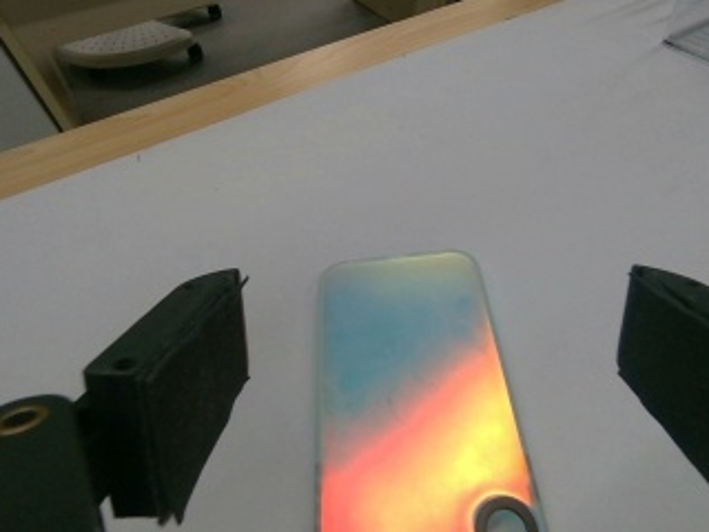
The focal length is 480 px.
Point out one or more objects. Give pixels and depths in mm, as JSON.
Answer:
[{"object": "phone case", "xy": [417, 384], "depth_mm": 195}]

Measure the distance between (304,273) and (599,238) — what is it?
150 mm

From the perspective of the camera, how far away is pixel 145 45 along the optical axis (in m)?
1.601

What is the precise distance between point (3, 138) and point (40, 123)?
0.088 m

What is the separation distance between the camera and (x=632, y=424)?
0.574 ft

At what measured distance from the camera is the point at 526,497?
16.2 cm

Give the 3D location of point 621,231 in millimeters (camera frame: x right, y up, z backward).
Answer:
(137, 18, -237)

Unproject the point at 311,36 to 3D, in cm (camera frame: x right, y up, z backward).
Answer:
(-15.7, 85.1, -179.3)

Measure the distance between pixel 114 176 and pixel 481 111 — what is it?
0.786 feet

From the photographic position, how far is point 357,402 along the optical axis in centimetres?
19.3

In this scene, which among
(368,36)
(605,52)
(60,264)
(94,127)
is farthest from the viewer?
(368,36)

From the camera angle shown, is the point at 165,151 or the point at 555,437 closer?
the point at 555,437

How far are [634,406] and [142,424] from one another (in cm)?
18.0

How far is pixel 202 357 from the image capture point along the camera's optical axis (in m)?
0.083

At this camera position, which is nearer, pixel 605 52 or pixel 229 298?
pixel 229 298

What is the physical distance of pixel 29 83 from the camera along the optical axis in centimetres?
116.7

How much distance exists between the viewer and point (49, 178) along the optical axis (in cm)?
34.3

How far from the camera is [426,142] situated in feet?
0.989
